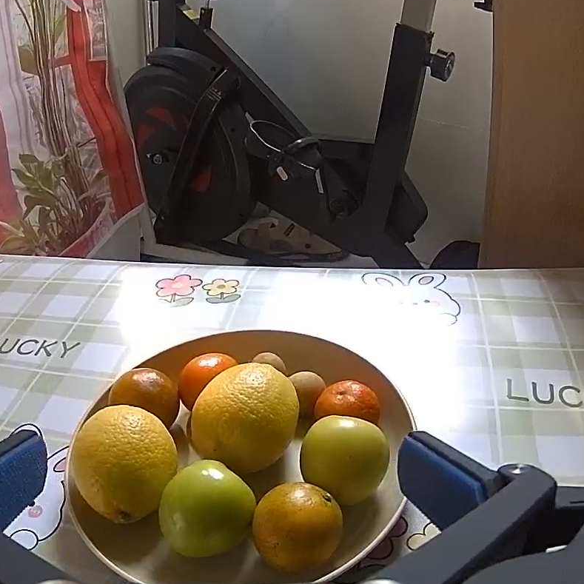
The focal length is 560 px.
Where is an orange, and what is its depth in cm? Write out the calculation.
Location: (348, 397)
Edge pixels: (318, 398), (379, 403)
Apparent size = √((379 − 318)² + (403 − 398)²) = 61 px
Real size ≈ 3.4 cm
Depth = focal length × real size / apparent size = 560 × 3.4 / 61 = 31.2 cm
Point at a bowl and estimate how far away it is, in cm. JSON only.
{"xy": [135, 551], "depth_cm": 25.7}
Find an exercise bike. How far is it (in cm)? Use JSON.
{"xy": [221, 146], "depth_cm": 117.0}
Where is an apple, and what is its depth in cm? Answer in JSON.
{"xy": [205, 511], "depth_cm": 23.8}
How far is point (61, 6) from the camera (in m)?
0.94
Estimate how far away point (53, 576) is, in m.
0.06
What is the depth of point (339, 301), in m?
0.42
